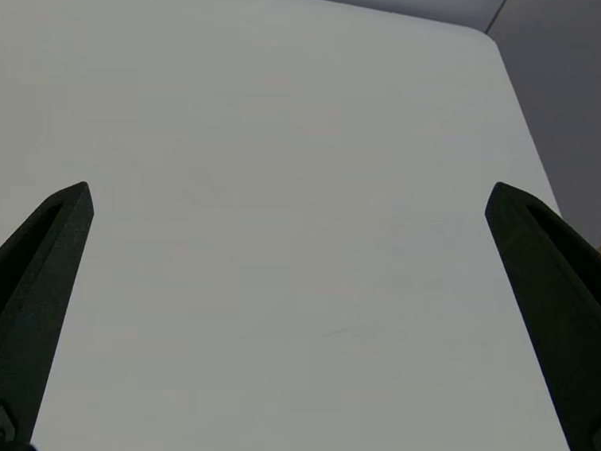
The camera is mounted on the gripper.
the depth at the spot at [119, 398]?
In this image, the depth of the spot at [119, 398] is roughly 27.9 cm.
does the camera sit more than 40 cm from the spot at [308, 448]
Answer yes or no.
no
Tell me how far into the scene the spot at [63, 434] sits, measured from the camera.
The estimated depth of the spot at [63, 434] from the camera is 25.9 cm.
Which is closer to where the photo was taken from, the spot at [142, 21] or the spot at [69, 138]?
Depth-wise, of the spot at [142, 21] and the spot at [69, 138], the nearer is the spot at [69, 138].
